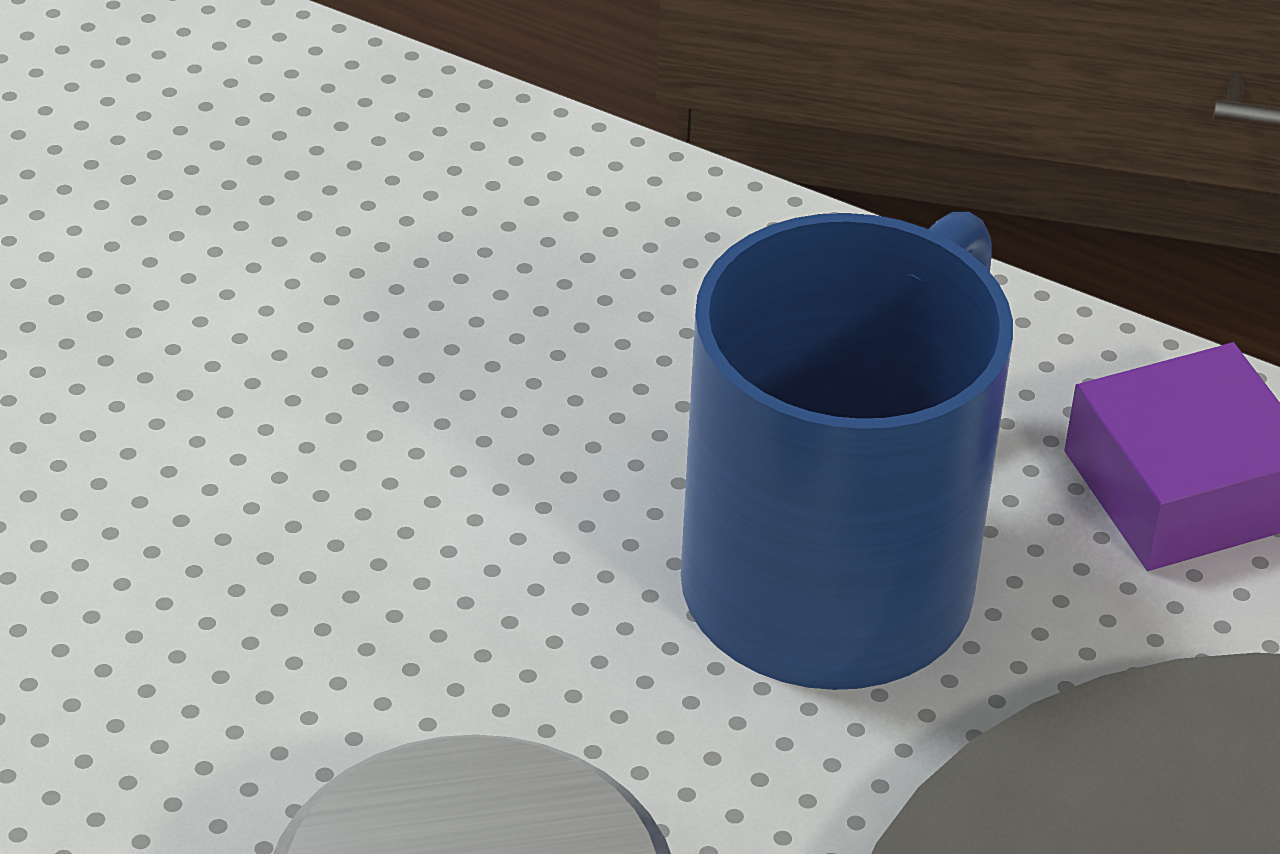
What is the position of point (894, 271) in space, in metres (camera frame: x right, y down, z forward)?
(0.058, -0.036, 0.748)

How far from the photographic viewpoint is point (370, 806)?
679 millimetres

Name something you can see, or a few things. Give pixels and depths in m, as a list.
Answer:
- mug (833, 499): 0.709 m

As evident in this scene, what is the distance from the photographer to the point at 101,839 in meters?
0.715

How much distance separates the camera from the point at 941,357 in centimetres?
75.6

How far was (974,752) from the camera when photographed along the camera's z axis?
720mm

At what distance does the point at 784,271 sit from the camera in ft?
2.451

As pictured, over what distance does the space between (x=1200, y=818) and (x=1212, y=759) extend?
1.5cm

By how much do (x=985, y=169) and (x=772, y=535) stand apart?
1.347 meters

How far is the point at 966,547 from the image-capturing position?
2.429 feet

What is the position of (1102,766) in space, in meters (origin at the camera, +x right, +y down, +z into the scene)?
(0.102, 0.075, 0.723)

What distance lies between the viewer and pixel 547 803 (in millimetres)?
681

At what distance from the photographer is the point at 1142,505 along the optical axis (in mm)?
775

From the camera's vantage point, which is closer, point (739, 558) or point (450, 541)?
point (739, 558)

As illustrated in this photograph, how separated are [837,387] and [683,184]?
12.1cm

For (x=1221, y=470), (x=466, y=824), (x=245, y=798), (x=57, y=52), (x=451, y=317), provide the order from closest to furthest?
(x=466, y=824) < (x=245, y=798) < (x=1221, y=470) < (x=451, y=317) < (x=57, y=52)

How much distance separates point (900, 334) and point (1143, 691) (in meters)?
0.100

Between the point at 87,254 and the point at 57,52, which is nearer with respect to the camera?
the point at 87,254
